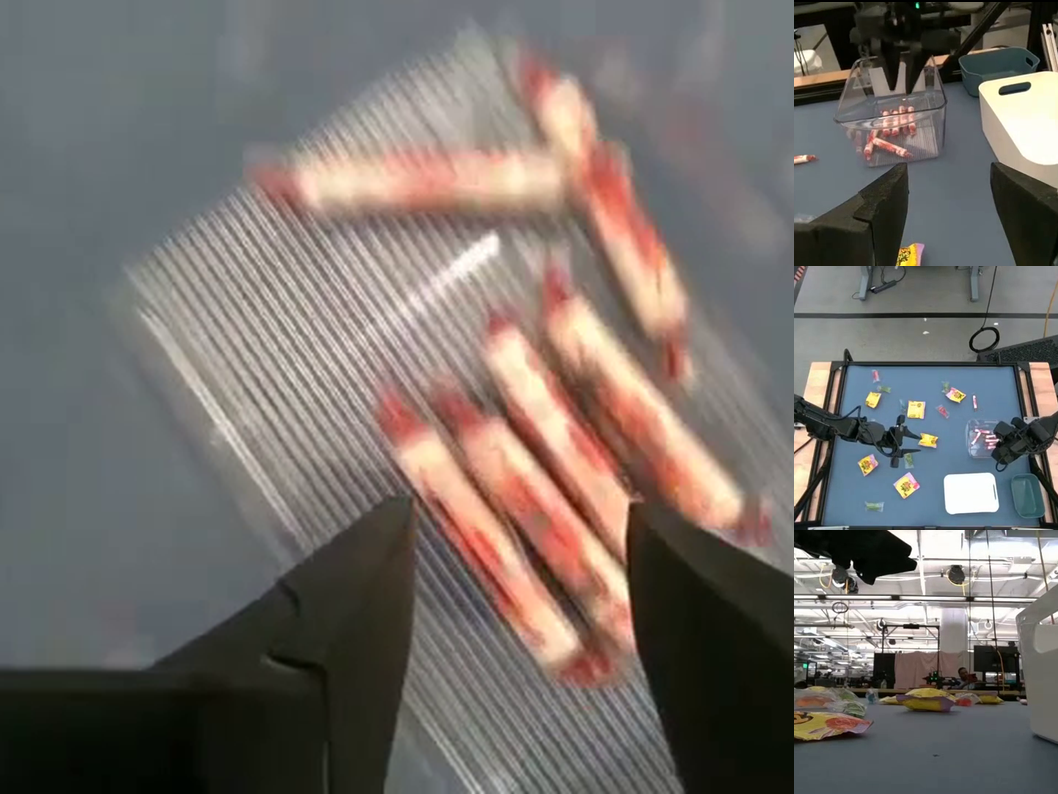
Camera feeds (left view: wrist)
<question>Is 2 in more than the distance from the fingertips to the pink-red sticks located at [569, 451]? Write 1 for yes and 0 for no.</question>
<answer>0</answer>
